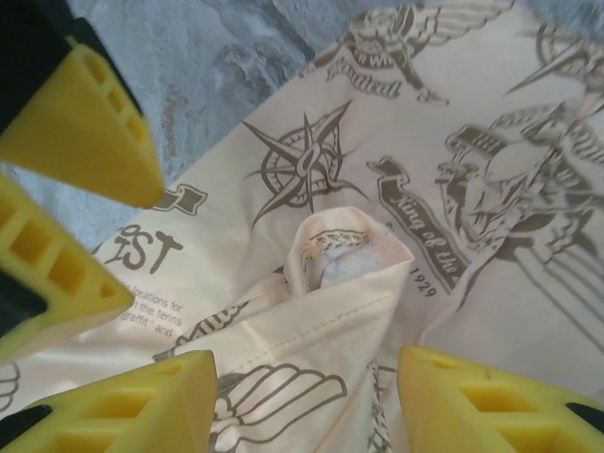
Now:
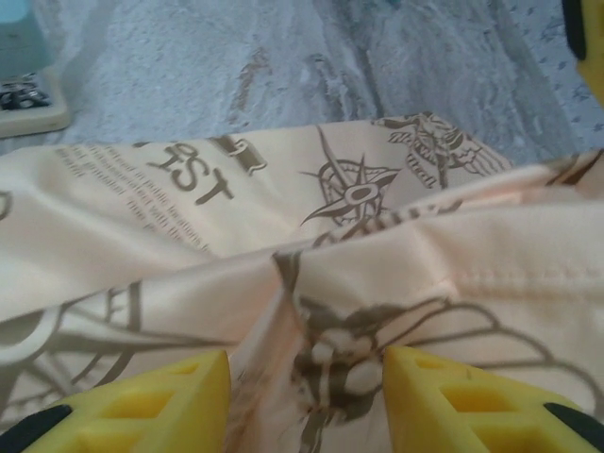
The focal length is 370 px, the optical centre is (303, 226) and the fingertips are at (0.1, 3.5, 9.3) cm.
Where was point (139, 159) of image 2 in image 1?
[98, 263]
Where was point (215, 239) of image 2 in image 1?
[179, 291]
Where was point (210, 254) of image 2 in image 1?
[179, 307]
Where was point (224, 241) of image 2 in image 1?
[187, 288]
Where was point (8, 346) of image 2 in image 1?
out of view
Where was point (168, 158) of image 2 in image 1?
[119, 247]
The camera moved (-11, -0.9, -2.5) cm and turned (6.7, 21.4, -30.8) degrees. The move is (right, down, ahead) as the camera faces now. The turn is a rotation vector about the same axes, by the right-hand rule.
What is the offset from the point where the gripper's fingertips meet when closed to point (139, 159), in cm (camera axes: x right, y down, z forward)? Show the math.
Match in image 1: (98, 263)
Lens distortion: small
With the camera's turn undone = (98, 263) rotated by (-6.7, -21.4, 30.8) degrees = (-135, 129)
Disparity in x = -135 - 139 = -274 px
Pixels from centre = -135 - 303 = -438 px
Depth = (focal length * move right - pixels from centre * move ahead) / disparity = (370 * (-11) - (-438) * (-2.5)) / (-274) = (-4070 - 1095) / (-274) = -5165 / (-274) = 18.9 cm
Right of the camera = (x - centre x) * depth / focal length = (139 - 303) * 18.9 / 370 = -8.4 cm
Down from the camera = (y - centre y) * depth / focal length = (159 - 226) * 18.9 / 370 = -3.4 cm
Offset = (right, down, depth) - fingertips = (-8.4, -3.4, 18.9) - (0.1, 3.5, 9.3) = (-8.5, -6.9, 9.6) cm
Between the fingers? no
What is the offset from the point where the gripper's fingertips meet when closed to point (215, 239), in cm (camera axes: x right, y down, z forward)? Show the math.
Match in image 1: (179, 291)
Lens distortion: small
With the camera's turn undone = (179, 291) rotated by (-6.7, -21.4, 30.8) degrees = (-40, 220)
Disparity in x = -40 - 215 = -255 px
Pixels from centre = -40 - 303 = -343 px
Depth = (focal length * move right - pixels from centre * move ahead) / disparity = (370 * (-11) - (-343) * (-2.5)) / (-255) = (-4070 - 857.5) / (-255) = -4927.5 / (-255) = 19.3 cm
Right of the camera = (x - centre x) * depth / focal length = (215 - 303) * 19.3 / 370 = -4.6 cm
Down from the camera = (y - centre y) * depth / focal length = (239 - 226) * 19.3 / 370 = 0.7 cm
Offset = (right, down, depth) - fingertips = (-4.6, 0.7, 19.3) - (0.1, 3.5, 9.3) = (-4.7, -2.8, 10.0) cm
Between the fingers? no
